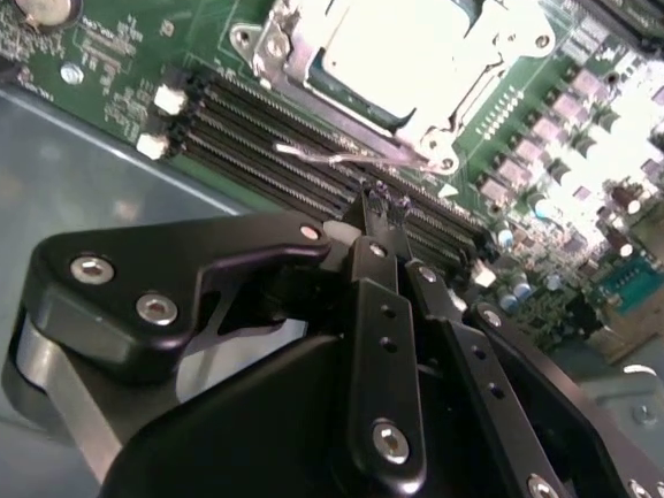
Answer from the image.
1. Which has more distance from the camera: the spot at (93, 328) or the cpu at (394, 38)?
The cpu at (394, 38), by depth.
